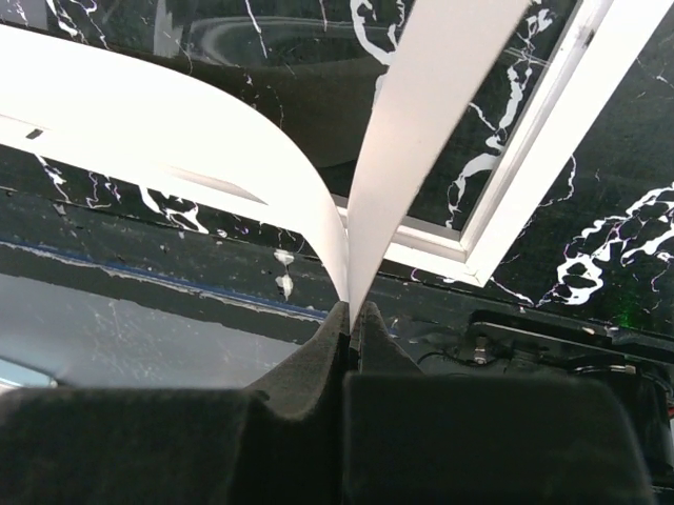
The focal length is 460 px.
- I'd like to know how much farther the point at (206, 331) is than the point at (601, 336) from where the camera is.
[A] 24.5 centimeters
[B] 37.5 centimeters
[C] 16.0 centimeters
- C
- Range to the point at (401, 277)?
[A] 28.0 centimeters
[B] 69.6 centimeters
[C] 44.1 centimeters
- A
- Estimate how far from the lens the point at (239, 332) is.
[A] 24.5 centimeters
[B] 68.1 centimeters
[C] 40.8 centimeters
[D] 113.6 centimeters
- C
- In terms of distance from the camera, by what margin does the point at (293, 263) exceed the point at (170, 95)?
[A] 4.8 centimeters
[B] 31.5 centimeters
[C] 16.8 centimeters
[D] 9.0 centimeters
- D
